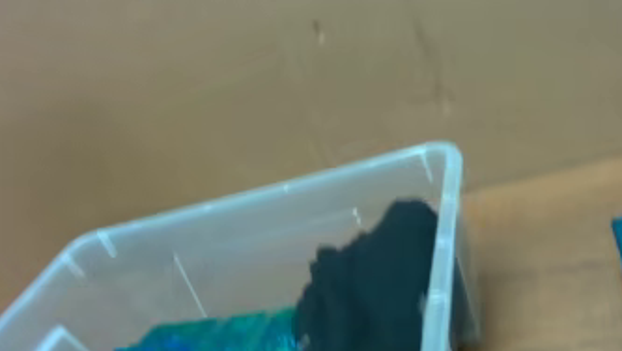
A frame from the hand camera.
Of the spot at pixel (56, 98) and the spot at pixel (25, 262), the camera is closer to the spot at pixel (56, 98).
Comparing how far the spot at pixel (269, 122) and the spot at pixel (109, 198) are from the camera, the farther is the spot at pixel (109, 198).
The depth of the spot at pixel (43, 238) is 87.8 centimetres.
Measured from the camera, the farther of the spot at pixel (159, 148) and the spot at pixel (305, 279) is the spot at pixel (159, 148).
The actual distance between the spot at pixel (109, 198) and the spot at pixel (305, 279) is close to 36.1 centimetres.
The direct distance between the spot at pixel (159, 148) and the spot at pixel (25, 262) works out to 31.8 centimetres.
